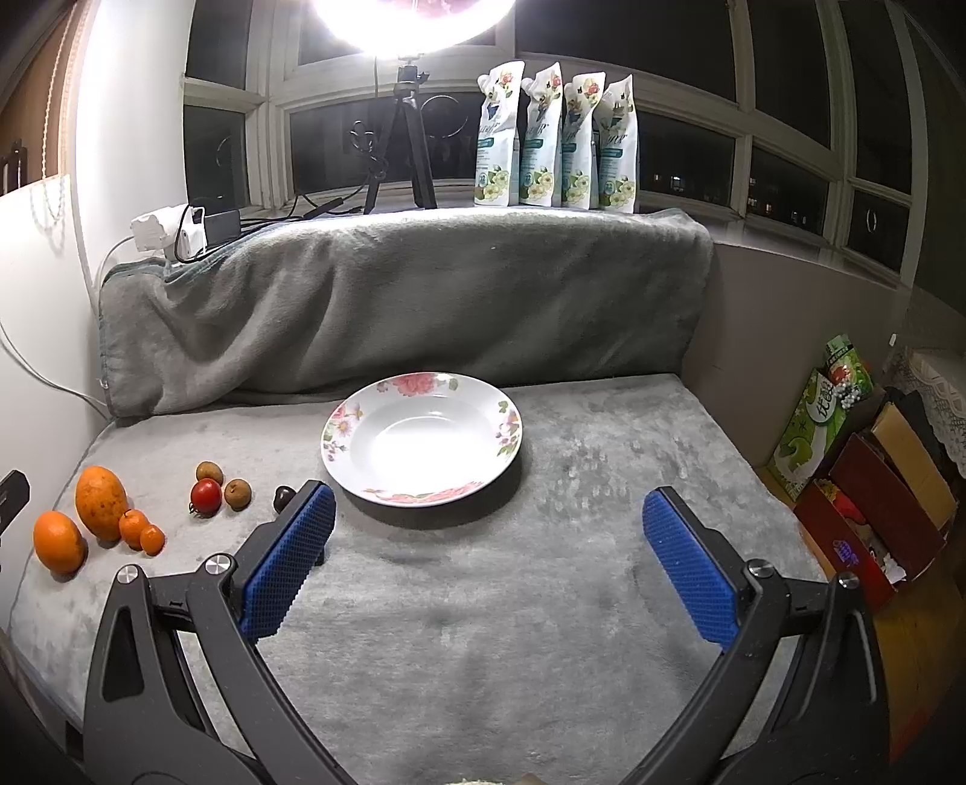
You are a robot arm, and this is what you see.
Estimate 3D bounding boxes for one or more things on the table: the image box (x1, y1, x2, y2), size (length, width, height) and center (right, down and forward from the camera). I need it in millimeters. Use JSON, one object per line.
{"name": "white floral plate", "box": [321, 373, 523, 507], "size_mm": [176, 159, 26], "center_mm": [-56, 42, 338]}

